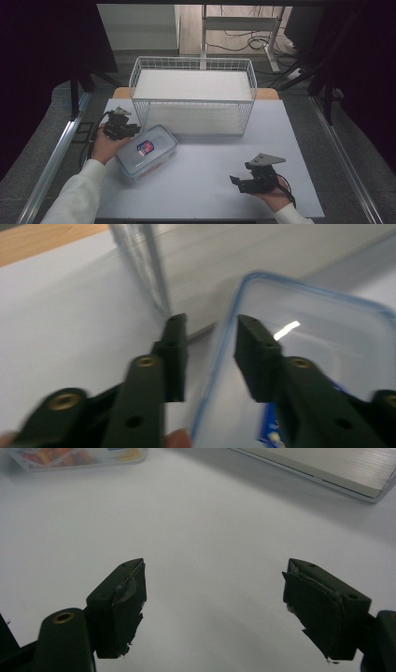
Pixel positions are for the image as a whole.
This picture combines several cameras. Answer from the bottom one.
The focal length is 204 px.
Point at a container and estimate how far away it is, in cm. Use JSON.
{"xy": [79, 458], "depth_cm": 26.9}
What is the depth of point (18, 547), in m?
0.219
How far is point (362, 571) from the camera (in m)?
0.169
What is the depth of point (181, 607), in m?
0.169
